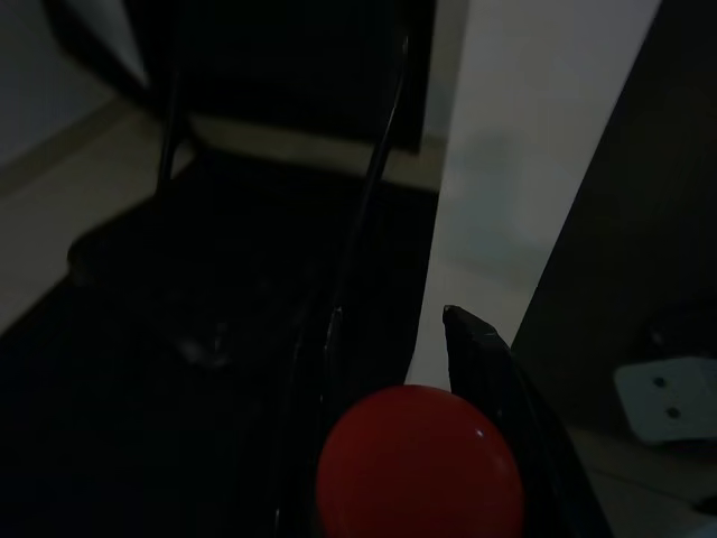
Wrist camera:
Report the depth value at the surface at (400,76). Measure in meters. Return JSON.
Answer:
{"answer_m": 0.62}
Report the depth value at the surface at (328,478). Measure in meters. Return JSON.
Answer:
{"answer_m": 0.06}
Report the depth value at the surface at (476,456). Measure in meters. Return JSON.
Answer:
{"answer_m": 0.06}
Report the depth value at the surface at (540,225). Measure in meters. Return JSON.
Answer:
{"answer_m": 0.57}
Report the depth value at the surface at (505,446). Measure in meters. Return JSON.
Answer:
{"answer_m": 0.07}
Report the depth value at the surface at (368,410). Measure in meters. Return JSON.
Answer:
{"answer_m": 0.07}
